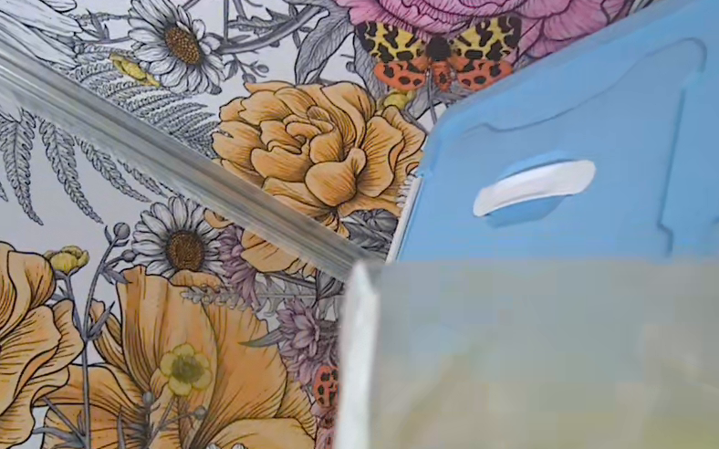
Please identify which of point column 140, row 273 and point column 57, row 422 is nearest the camera. -> Point column 57, row 422.
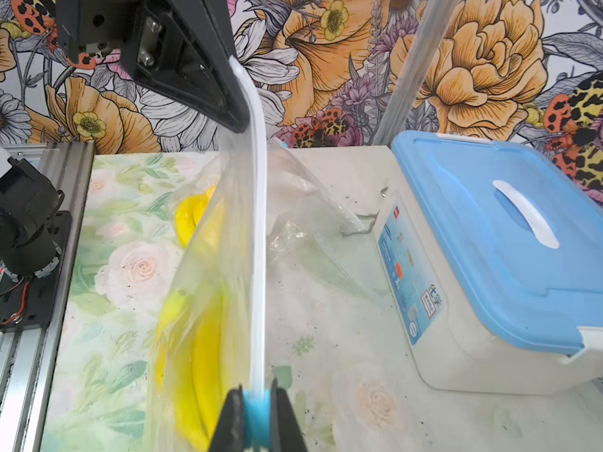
Please identify which of the little blue slider located at column 257, row 415 and point column 155, row 291 is nearest the camera. -> The little blue slider located at column 257, row 415.
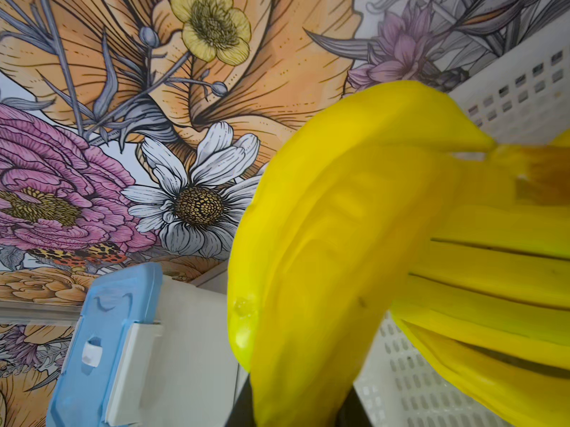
Please identify which of point column 447, row 28 and point column 532, row 355 is nearest the camera. -> Point column 532, row 355.
